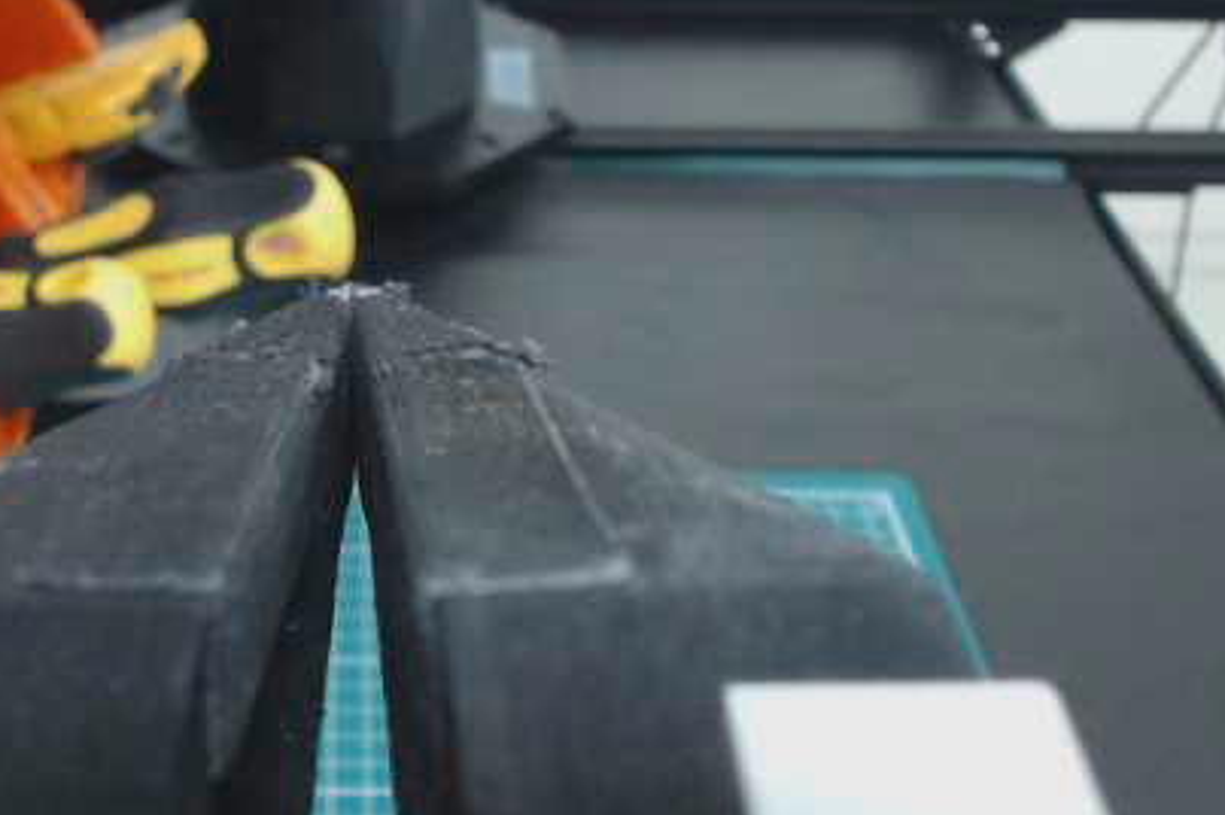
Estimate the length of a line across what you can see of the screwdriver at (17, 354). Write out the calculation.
Real size ≈ 3.6 cm
Opposite edges: (8, 271), (23, 404)
Apparent size = √((23 - 8)² + (404 - 271)²) = 134 px
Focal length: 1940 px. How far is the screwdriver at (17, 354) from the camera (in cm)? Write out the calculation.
Depth = focal length × real size / apparent size = 1940 × 3.6 / 134 = 52.1 cm
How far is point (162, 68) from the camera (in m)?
0.62
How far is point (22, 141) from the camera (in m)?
0.60
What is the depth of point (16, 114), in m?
0.59
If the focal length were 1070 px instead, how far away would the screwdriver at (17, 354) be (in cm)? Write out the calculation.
Depth = focal length × real size / apparent size = 1070 × 3.6 / 134 = 28.7 cm
